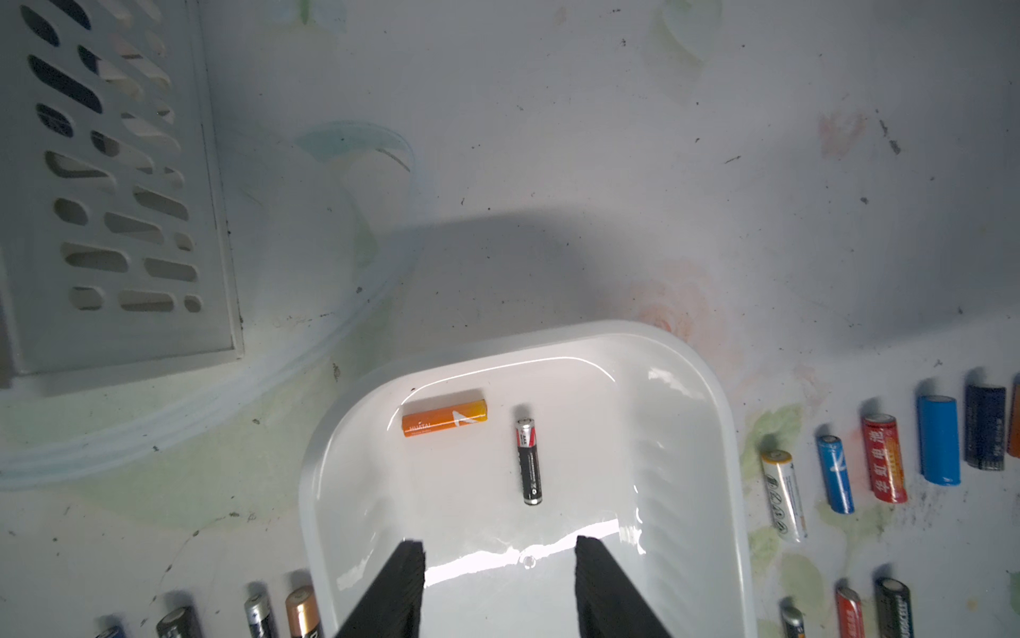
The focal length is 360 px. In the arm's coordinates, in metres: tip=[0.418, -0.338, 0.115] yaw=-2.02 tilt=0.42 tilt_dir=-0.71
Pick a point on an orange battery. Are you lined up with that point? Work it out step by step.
Orange battery: pixel (469, 413)
Going straight down, the gripper lands at: (479, 427)
Gap right in the picture ≈ -0.006 m
Gap up in the picture ≈ 0.009 m
Picture right, in the arm's axes = (cos(yaw), sin(yaw)) = (cos(-2.02), sin(-2.02)) = (-0.434, -0.901)
Picture up, in the arm's axes = (-sin(yaw), cos(yaw)) = (0.901, -0.434)
Move = gap right × picture right + gap up × picture up = -0.006 × (-0.434, -0.901) + 0.009 × (0.901, -0.434) = (0.011, 0.002) m
Target = tip + move = (0.418, -0.338) + (0.011, 0.002) = (0.429, -0.336) m
Length of the move = √(0.011² + 0.002²) = 0.011 m
Lined up (within 0.02 m)? 0.011 < 0.02, so yes
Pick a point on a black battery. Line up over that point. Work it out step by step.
Black battery: pixel (890, 590)
Going straight down, the gripper lands at: (479, 427)
Gap right in the picture ≈ 0.253 m
Gap up in the picture ≈ -0.101 m
Picture right, in the arm's axes = (cos(yaw), sin(yaw)) = (cos(-2.02), sin(-2.02)) = (-0.434, -0.901)
Picture up, in the arm's axes = (-sin(yaw), cos(yaw)) = (0.901, -0.434)
Move = gap right × picture right + gap up × picture up = 0.253 × (-0.434, -0.901) + (-0.101) × (0.901, -0.434) = (-0.201, -0.184) m
Target = tip + move = (0.418, -0.338) + (-0.201, -0.184) = (0.217, -0.522) m
Length of the move = √((-0.201)² + (-0.184)²) = 0.273 m
Already lined up (within 0.02 m)? 0.273 ≥ 0.02, so no
